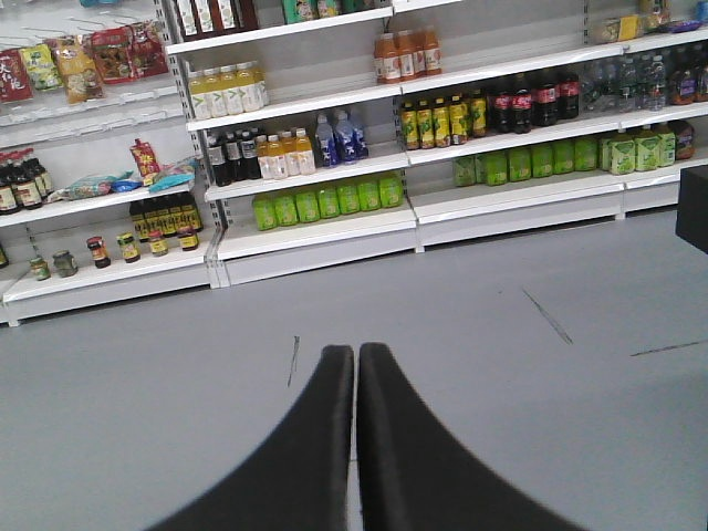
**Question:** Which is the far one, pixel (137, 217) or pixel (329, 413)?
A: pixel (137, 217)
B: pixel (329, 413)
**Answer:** A

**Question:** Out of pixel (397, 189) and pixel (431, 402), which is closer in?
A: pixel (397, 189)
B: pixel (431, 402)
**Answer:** B

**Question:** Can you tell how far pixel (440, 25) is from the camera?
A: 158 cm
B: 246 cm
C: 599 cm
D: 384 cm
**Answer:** B

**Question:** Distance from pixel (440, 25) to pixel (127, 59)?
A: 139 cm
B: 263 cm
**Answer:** A

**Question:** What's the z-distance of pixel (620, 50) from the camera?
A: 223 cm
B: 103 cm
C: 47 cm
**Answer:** A

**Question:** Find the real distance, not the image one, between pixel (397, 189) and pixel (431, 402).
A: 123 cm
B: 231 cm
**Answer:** A

